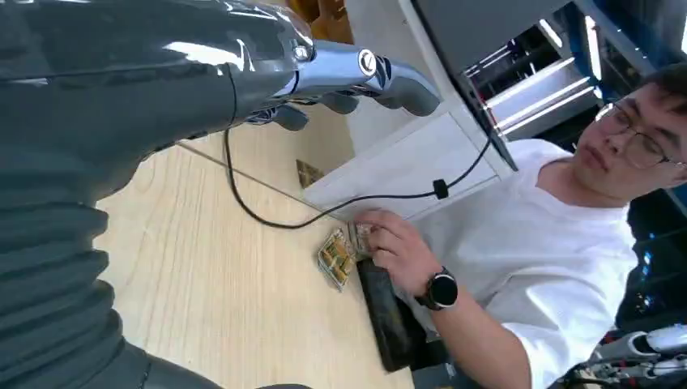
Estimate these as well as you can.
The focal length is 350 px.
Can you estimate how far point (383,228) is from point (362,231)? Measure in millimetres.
48 mm
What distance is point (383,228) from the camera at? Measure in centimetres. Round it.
50 cm
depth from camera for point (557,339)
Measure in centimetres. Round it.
49 cm
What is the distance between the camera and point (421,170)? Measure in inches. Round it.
18 in
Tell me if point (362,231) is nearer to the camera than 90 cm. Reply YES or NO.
YES
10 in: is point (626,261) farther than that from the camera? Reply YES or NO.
YES
